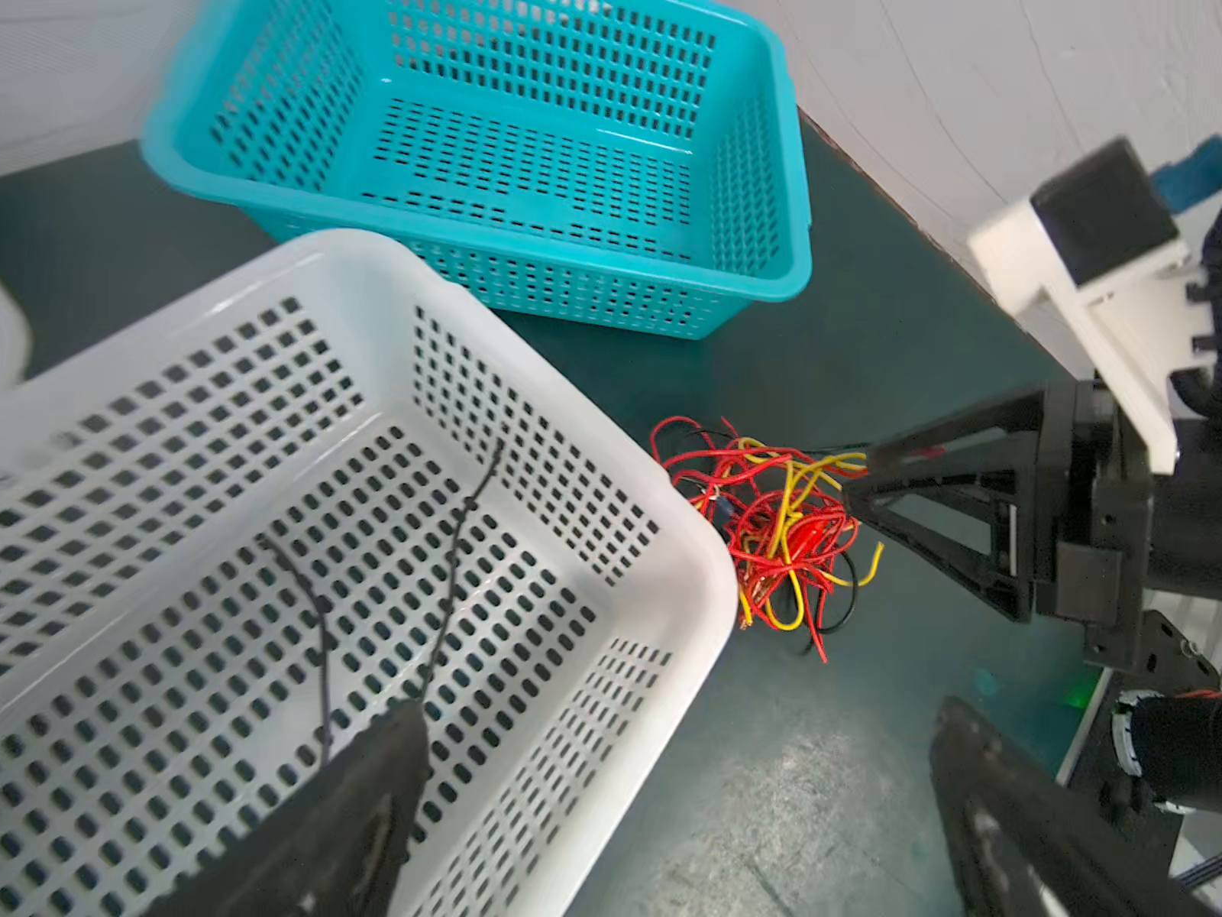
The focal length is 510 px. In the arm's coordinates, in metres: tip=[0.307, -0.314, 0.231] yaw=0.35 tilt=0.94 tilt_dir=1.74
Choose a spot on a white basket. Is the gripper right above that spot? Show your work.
White basket: at (305, 406)
Going straight down, the gripper lands at: (589, 717)
Gap right in the image ≈ -0.163 m
Gap up in the image ≈ 0.143 m
Image right, in the arm's axes = (cos(yaw), sin(yaw)) = (cos(0.35), sin(0.35)) = (0.939, 0.343)
Image up, in the arm's axes = (-sin(yaw), cos(yaw)) = (-0.343, 0.939)
Move = gap right × image right + gap up × image up = -0.163 × (0.939, 0.343) + 0.143 × (-0.343, 0.939) = (-0.202, 0.078) m
New position = tip + move = (0.307, -0.314) + (-0.202, 0.078) = (0.105, -0.236) m
Distance to move = √((-0.202)² + 0.078²) = 0.217 m
Lined up (within 0.02 m)? 0.217 ≥ 0.02, so no
